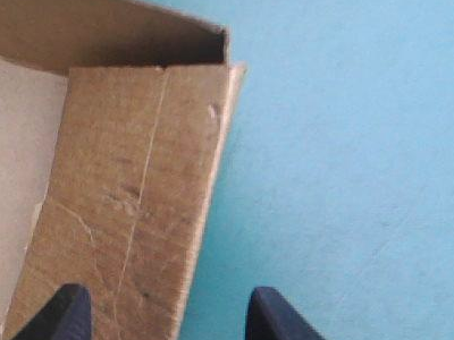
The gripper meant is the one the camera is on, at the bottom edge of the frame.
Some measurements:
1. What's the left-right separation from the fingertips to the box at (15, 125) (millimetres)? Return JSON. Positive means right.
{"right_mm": -74}
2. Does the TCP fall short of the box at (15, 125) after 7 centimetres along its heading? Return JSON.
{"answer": true}
